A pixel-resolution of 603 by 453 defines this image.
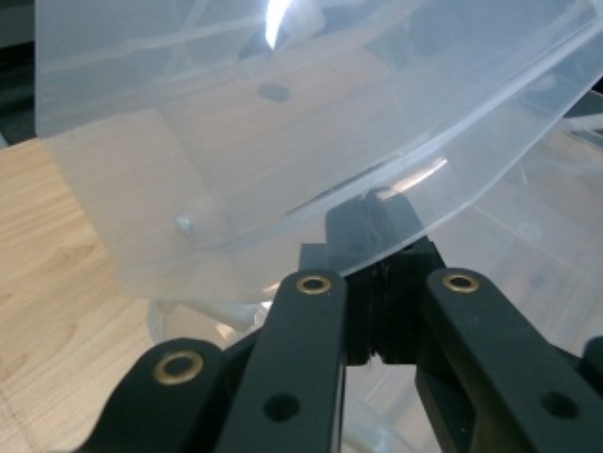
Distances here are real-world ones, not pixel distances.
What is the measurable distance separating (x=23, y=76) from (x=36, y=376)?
1.93m

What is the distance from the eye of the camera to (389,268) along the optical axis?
0.283 feet

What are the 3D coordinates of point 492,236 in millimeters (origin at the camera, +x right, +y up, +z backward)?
(174, -9, -359)

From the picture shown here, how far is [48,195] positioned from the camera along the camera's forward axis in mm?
402

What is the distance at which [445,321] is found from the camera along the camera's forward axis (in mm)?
66

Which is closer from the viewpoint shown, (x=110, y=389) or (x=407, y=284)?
(x=407, y=284)

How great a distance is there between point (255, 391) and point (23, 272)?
1.176ft

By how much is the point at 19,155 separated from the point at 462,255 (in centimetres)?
45.0

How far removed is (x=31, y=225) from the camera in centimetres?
37.5

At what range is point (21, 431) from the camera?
0.859ft

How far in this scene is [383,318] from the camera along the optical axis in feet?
0.29

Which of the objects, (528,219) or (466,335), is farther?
(528,219)

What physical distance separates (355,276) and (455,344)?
1.14 inches

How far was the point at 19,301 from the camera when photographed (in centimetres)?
32.3

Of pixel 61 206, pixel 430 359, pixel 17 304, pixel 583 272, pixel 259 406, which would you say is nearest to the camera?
pixel 259 406

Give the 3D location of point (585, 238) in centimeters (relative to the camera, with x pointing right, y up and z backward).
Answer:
(27.1, -1.2, -36.9)

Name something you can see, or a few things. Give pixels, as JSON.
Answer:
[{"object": "lid", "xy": [244, 121]}]

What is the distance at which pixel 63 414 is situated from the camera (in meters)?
0.27
